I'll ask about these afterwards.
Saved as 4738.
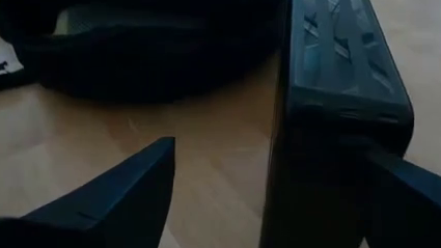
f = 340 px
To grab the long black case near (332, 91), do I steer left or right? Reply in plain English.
For the long black case near (332, 91), it's right.

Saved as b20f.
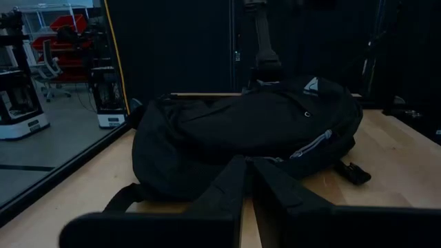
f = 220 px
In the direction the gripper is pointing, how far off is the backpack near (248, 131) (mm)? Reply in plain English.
223 mm more.

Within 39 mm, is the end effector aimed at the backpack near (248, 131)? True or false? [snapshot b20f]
false

